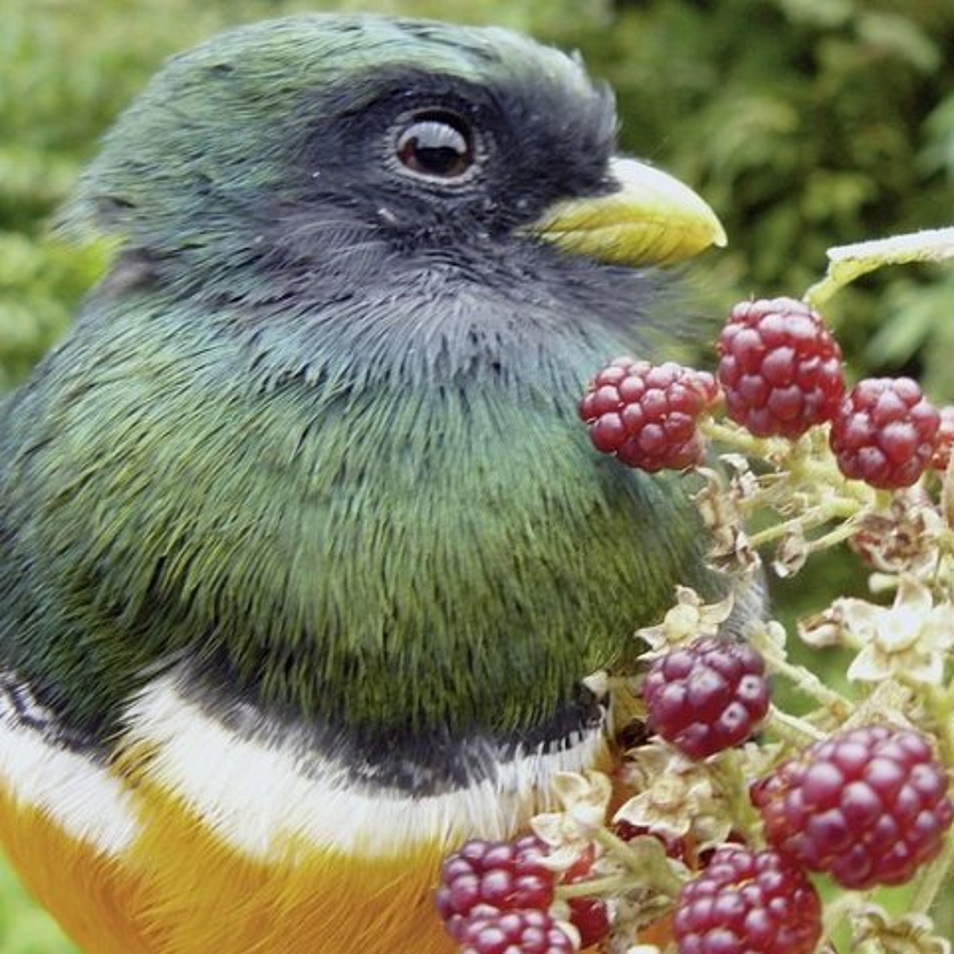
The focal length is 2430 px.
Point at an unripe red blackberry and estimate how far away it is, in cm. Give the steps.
Location: (859, 806)
Opposite edges: (760, 812), (951, 802)
Size in pixels = √((951 − 760)² + (812 − 802)²) = 191 px
True size ≈ 1.4 cm
Distance = focal length × true size / size in pixels = 2430 × 1.4 / 191 = 17.8 cm
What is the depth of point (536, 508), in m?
0.214
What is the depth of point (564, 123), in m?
0.251
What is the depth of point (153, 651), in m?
0.217
